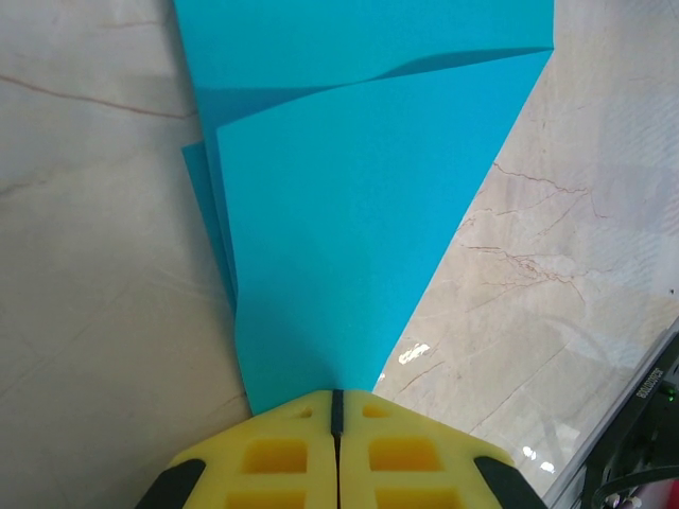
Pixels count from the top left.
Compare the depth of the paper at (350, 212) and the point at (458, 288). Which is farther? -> The point at (458, 288) is the farther one.
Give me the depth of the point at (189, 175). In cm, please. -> About 6.2 cm.
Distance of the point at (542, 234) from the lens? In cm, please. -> About 14.5 cm.
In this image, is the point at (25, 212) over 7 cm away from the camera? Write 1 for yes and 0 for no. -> 0
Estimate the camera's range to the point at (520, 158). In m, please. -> Roughly 0.123 m from the viewpoint.
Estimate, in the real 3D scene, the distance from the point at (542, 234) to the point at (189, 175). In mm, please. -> The distance is about 126 mm.
